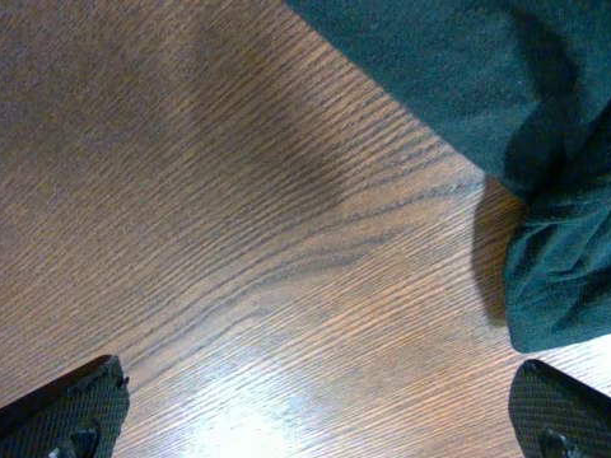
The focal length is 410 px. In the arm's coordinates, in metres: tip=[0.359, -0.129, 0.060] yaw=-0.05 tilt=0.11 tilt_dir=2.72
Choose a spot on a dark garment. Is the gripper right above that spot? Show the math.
Dark garment: at (569, 88)
Spot straight below the gripper: (338, 250)
Error right in the picture ≈ 0.065 m
Error up in the picture ≈ 0.061 m
Picture right, in the arm's axes = (cos(yaw), sin(yaw)) = (cos(-0.05), sin(-0.05)) = (0.999, -0.050)
Picture up, in the arm's axes = (-sin(yaw), cos(yaw)) = (0.050, 0.999)
Move = error right × picture right + error up × picture up = 0.065 × (0.999, -0.050) + 0.061 × (0.050, 0.999) = (0.068, 0.058) m
Goal = tip + move = (0.359, -0.129) + (0.068, 0.058) = (0.427, -0.071) m
Distance to move = √(0.068² + 0.058²) = 0.089 m
Lined up (within 0.02 m)? 0.089 ≥ 0.02, so no
